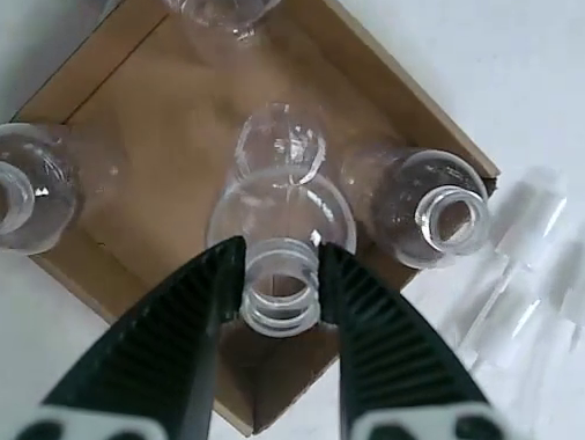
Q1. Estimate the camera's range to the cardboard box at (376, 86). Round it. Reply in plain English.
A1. Roughly 25 cm.

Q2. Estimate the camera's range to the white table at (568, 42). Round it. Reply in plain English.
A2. Roughly 30 cm.

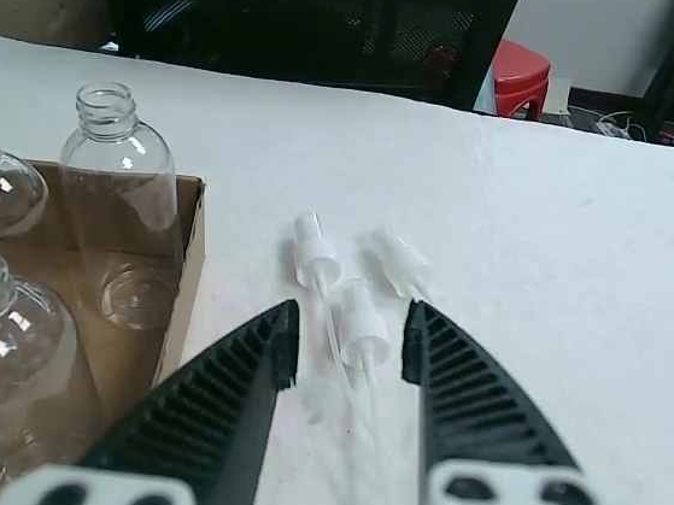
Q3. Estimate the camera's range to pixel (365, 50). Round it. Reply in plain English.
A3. Roughly 64 cm.

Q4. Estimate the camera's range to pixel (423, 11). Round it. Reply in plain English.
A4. Roughly 60 cm.

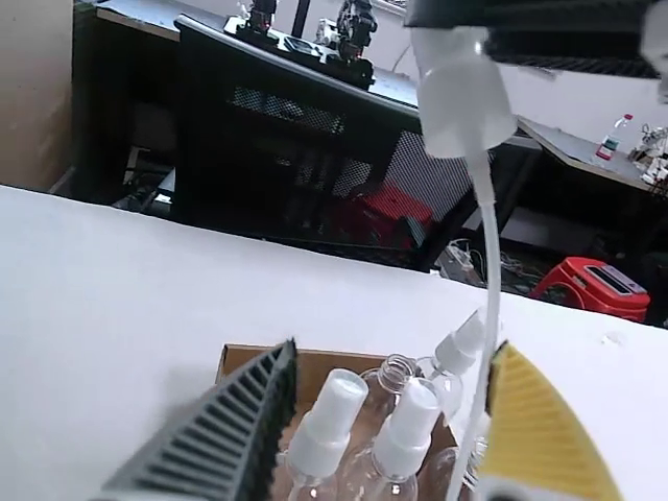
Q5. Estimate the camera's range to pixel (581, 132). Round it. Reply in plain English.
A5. Roughly 237 cm.

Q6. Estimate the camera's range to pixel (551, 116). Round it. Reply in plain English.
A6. Roughly 234 cm.

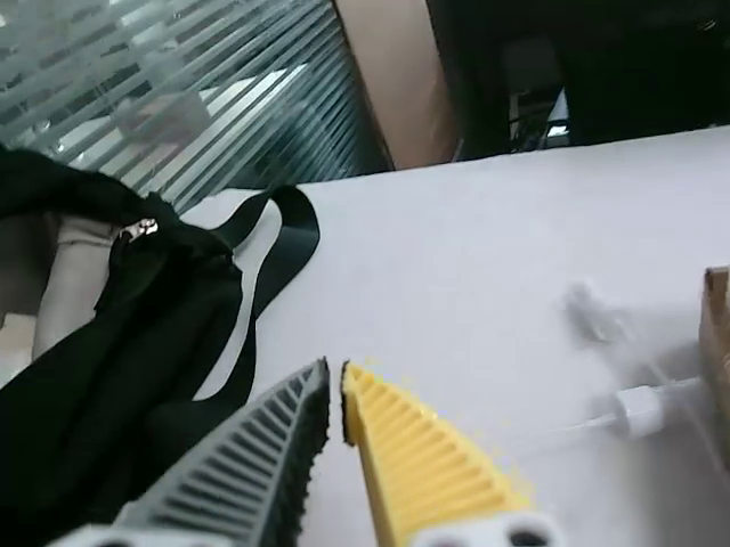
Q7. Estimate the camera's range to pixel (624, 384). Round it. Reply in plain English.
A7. Roughly 29 cm.

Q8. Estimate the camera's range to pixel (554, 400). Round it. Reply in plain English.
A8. Roughly 29 cm.

